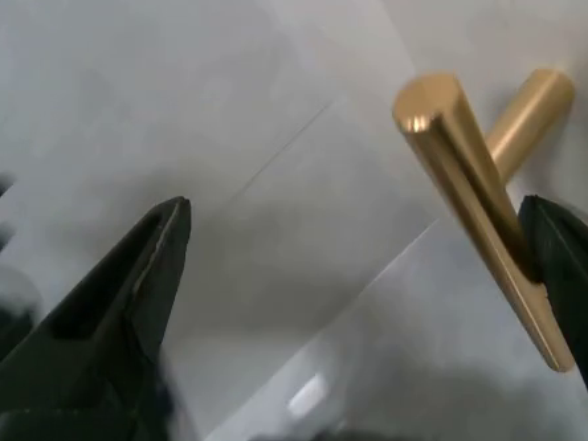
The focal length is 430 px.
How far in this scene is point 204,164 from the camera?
596 mm

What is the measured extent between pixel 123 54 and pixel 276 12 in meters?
0.180

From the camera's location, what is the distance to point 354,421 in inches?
30.11

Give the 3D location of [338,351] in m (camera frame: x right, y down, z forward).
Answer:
(0.088, 0.261, 0.858)

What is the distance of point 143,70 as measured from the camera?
0.498 m

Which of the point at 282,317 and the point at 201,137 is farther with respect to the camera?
the point at 282,317

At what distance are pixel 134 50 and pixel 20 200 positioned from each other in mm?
226

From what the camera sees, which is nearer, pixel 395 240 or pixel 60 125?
pixel 60 125

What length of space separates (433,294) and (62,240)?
0.608 metres

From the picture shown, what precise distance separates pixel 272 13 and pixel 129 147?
0.776 ft

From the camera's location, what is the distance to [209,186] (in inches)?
24.30

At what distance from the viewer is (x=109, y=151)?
53.6 cm

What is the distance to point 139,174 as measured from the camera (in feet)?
1.862

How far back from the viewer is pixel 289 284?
795 millimetres

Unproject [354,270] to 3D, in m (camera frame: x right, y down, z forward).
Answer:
(0.118, 0.099, 0.846)

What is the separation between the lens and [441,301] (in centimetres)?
77.3

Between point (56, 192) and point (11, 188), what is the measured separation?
4.5 cm

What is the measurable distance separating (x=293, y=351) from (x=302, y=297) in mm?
153

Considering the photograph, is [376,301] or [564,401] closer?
[564,401]

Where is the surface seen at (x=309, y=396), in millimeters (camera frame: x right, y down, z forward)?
(30, 346, 847)

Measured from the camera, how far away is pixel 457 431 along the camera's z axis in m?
0.656
